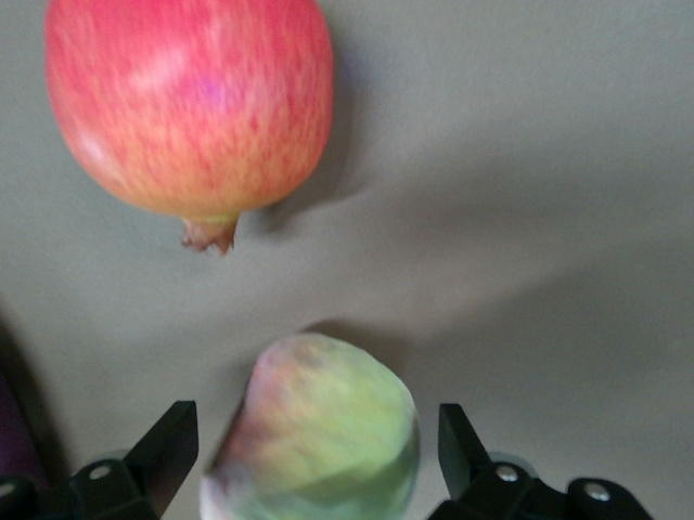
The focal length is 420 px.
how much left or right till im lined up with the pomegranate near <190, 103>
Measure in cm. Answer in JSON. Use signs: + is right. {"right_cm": -2.5}
